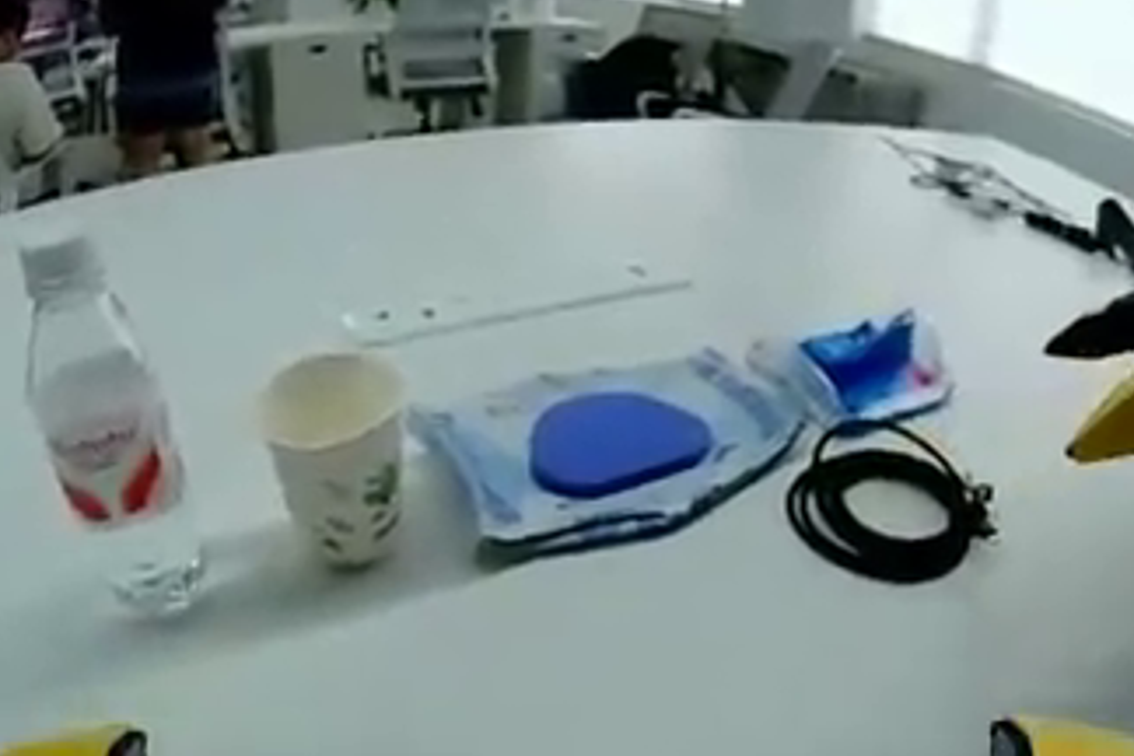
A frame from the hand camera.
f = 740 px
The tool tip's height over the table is 14.1cm.
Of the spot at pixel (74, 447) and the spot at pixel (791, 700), the spot at pixel (74, 447) is higher.
